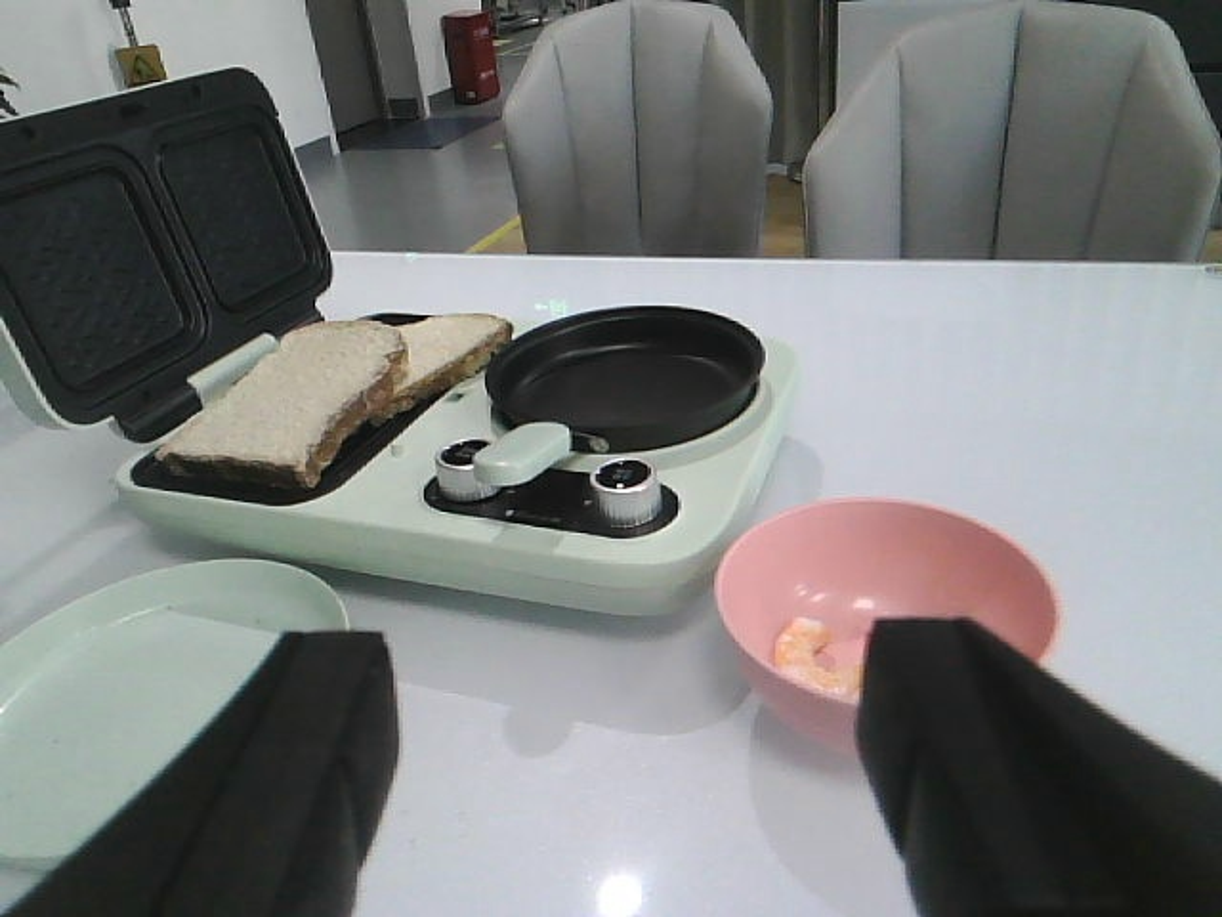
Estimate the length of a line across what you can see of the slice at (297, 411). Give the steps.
Physical size ≈ 13.2 cm
Opposite edges: (225, 476), (391, 329)
Apparent size = √((391 − 225)² + (476 − 329)²) = 222 px
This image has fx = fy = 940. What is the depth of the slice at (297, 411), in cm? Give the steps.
Distance = focal length × physical size ÷ apparent size = 940 × 13.2 ÷ 222 = 55.9 cm
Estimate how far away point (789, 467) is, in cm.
57.8
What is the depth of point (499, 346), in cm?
62.0
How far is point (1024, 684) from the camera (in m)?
0.082
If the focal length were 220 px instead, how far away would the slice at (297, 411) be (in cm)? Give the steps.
Distance = focal length × physical size ÷ apparent size = 220 × 13.2 ÷ 222 = 13.1 cm
